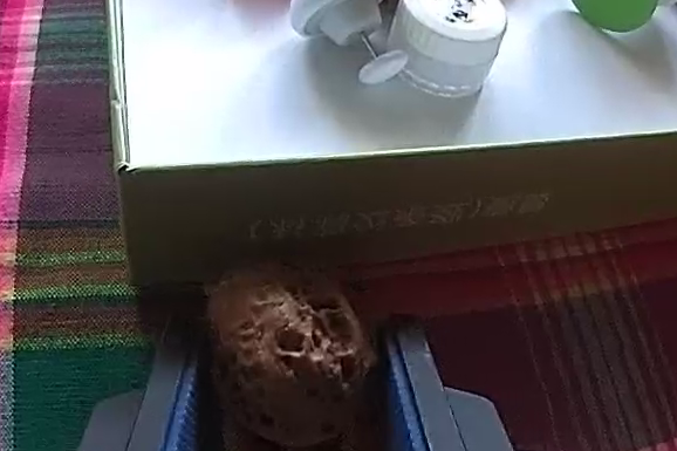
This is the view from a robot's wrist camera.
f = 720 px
Input: Is the walnut small enough across to fit a 6 cm opening?
(1) No (2) Yes
Output: (2) Yes
Input: What's the camera depth reading for the walnut?
(1) 10.5 cm (2) 32.1 cm (3) 56.2 cm (4) 18.4 cm
Output: (1) 10.5 cm
